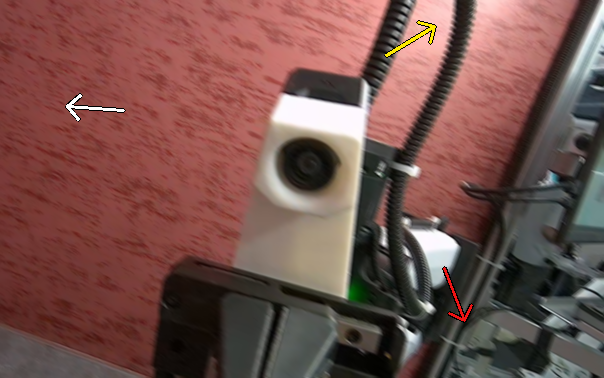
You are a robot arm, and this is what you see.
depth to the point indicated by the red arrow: 774 millimetres.
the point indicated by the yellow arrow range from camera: 720 millimetres.
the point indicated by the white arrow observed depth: 693 millimetres.
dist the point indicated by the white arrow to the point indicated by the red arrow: 764 millimetres.
